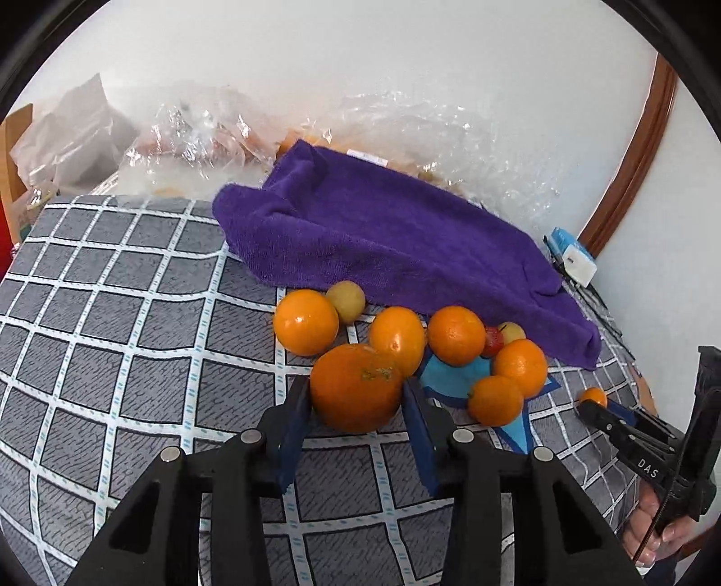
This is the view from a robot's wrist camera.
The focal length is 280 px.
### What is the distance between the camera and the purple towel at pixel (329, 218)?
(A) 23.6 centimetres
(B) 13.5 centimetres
(A)

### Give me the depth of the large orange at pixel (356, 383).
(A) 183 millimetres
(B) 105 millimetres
(B)

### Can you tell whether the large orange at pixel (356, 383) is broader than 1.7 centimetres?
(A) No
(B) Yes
(B)

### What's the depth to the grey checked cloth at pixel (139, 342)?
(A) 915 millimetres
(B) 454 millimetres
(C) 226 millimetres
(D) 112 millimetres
(D)

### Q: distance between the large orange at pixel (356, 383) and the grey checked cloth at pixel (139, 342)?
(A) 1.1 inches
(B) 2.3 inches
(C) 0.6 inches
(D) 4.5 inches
(D)

